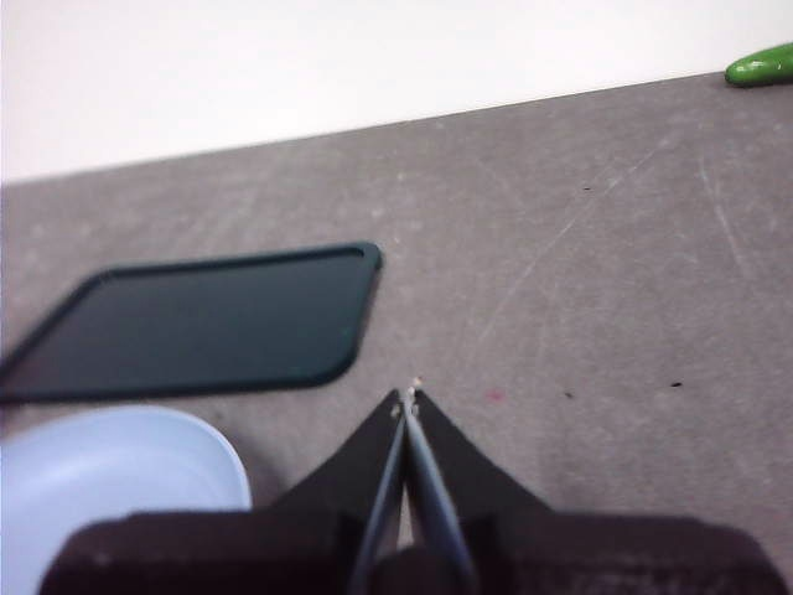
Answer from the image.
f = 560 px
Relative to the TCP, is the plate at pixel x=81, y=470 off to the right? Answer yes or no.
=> no
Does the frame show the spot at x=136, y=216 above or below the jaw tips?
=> above
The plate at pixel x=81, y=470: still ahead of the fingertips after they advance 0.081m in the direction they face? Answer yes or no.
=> yes
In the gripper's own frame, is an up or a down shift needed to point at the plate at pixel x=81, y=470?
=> down
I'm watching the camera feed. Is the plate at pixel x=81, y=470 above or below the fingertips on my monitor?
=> below
